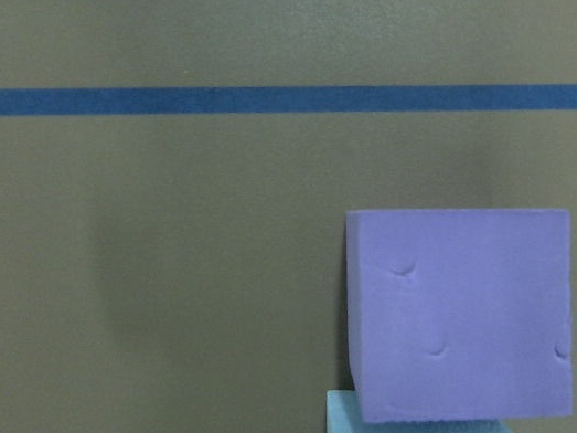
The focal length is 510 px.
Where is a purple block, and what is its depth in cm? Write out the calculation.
Location: (459, 294)
Edge pixels: (458, 210), (460, 419)
Apparent size = √((460 − 458)² + (419 − 210)²) = 209 px
Actual size ≈ 6.0 cm
Distance from the camera = focal length × actual size ÷ apparent size = 510 × 6.0 ÷ 209 = 14.6 cm
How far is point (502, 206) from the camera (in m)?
0.207
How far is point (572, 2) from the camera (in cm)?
20.5
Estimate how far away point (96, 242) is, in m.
0.198
